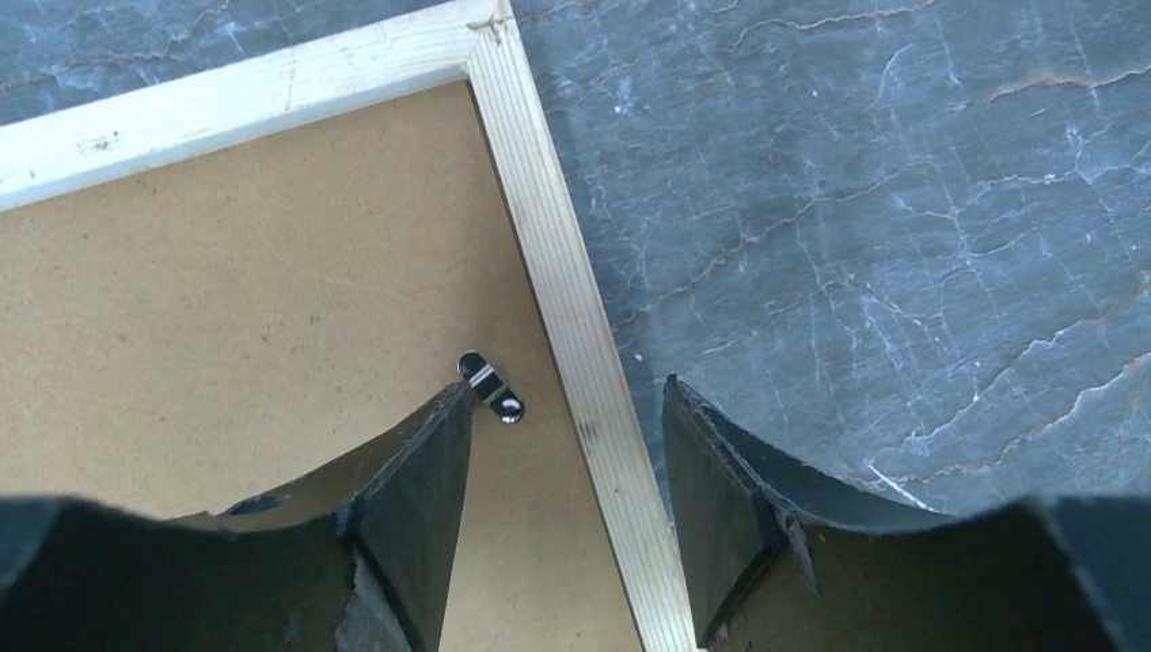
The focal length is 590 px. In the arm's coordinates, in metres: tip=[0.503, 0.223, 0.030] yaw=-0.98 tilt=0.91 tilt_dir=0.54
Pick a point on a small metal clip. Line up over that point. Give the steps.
Small metal clip: at (497, 394)
Going straight down, the gripper lands at: (563, 390)
Gap right in the image ≈ -0.018 m
Gap up in the image ≈ -0.001 m
Image right, in the arm's axes = (cos(yaw), sin(yaw)) = (cos(-0.98), sin(-0.98)) = (0.557, -0.830)
Image up, in the arm's axes = (-sin(yaw), cos(yaw)) = (0.830, 0.557)
Move = gap right · image right + gap up · image up = -0.018 · (0.557, -0.830) + (-0.001) · (0.830, 0.557) = (-0.011, 0.014) m
Goal = tip + move = (0.503, 0.223) + (-0.011, 0.014) = (0.492, 0.237) m
Distance to move = √((-0.011)² + 0.014²) = 0.018 m
Lined up already (within 0.02 m)? 0.018 < 0.02, so yes
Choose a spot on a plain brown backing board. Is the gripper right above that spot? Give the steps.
Plain brown backing board: at (253, 292)
Going straight down, the gripper lands at: (563, 390)
Gap right in the image ≈ -0.083 m
Gap up in the image ≈ 0.025 m
Image right, in the arm's axes = (cos(yaw), sin(yaw)) = (cos(-0.98), sin(-0.98)) = (0.557, -0.830)
Image up, in the arm's axes = (-sin(yaw), cos(yaw)) = (0.830, 0.557)
Move = gap right · image right + gap up · image up = -0.083 · (0.557, -0.830) + 0.025 · (0.830, 0.557) = (-0.025, 0.083) m
Goal = tip + move = (0.503, 0.223) + (-0.025, 0.083) = (0.478, 0.306) m
Distance to move = √((-0.025)² + 0.083²) = 0.087 m
Lined up (within 0.02 m)? 0.087 ≥ 0.02, so no
